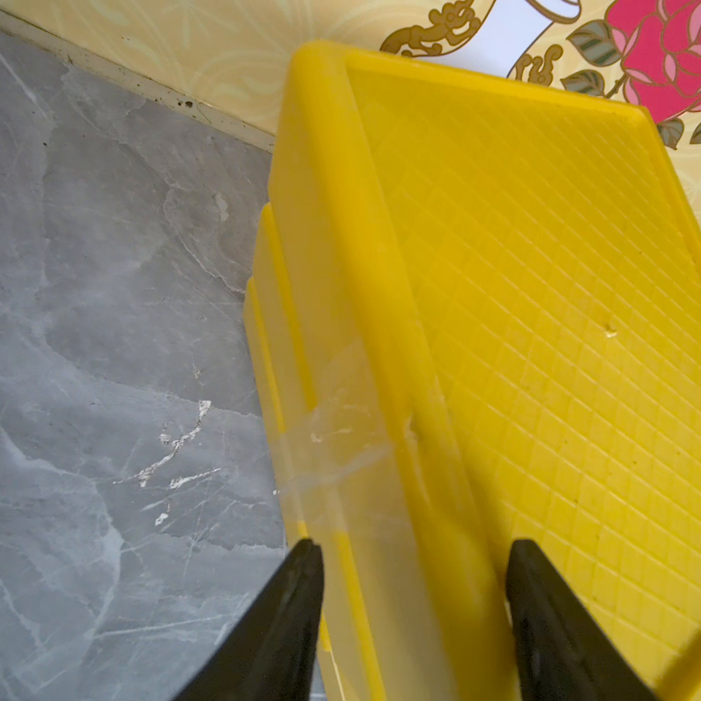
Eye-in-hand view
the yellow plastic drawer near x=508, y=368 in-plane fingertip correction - Right 3.1 centimetres / up 2.7 centimetres.
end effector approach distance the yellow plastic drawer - 4.1 centimetres.
